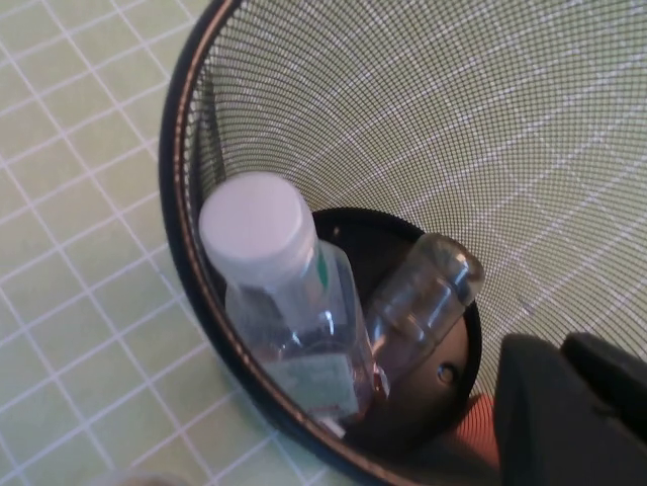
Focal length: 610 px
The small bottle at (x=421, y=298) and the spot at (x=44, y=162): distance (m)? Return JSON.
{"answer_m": 0.297}

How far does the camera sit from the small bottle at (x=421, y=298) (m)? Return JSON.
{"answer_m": 0.407}

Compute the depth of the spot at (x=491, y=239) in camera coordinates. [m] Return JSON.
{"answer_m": 0.486}

